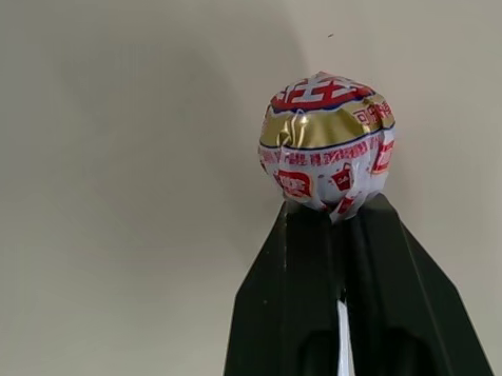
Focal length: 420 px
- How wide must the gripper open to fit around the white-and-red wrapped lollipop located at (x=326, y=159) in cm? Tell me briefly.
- 2.6 cm or so.
